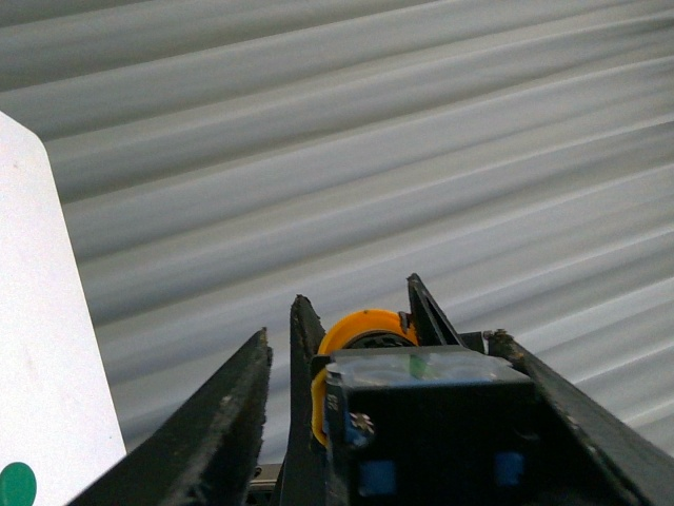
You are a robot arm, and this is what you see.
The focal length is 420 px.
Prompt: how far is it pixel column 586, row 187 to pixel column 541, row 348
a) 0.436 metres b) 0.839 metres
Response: a) 0.436 metres

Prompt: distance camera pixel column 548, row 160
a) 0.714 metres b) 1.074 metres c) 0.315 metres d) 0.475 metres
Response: b) 1.074 metres

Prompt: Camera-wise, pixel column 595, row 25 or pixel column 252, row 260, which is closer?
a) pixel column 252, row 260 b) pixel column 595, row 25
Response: a) pixel column 252, row 260

